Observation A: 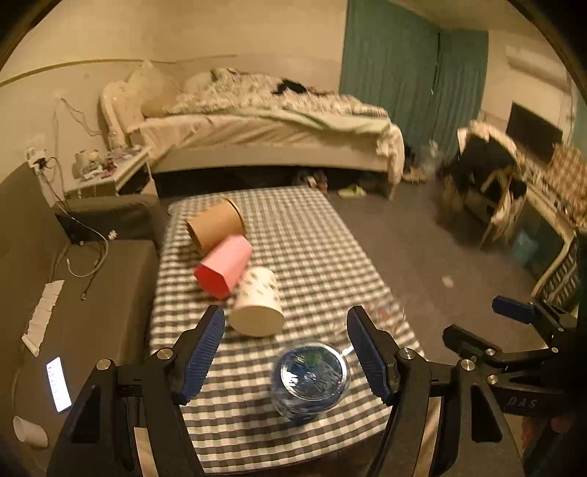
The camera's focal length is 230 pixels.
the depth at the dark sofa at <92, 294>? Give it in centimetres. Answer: 51.5
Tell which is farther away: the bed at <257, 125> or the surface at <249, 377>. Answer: bed at <257, 125>
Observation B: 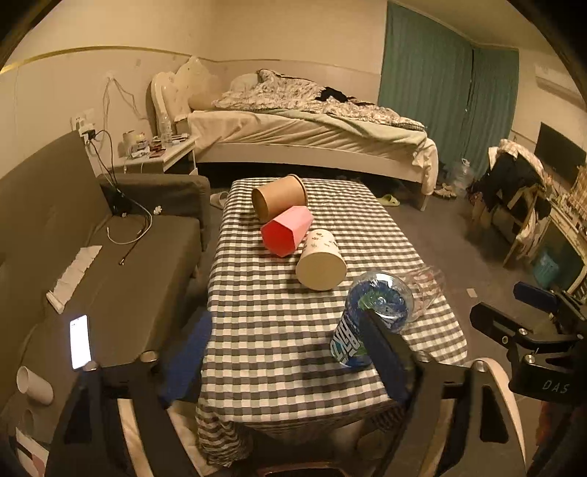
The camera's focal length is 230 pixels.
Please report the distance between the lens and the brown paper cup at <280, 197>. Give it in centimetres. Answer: 41.3
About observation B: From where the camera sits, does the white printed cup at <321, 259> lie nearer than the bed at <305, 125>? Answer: Yes
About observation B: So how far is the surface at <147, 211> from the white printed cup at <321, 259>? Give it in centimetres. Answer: 80.9
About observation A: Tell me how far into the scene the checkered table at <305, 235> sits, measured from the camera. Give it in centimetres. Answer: 46.4
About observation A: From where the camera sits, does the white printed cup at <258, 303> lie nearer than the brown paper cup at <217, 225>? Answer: Yes
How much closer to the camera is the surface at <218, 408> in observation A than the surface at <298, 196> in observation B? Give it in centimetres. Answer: 20.9
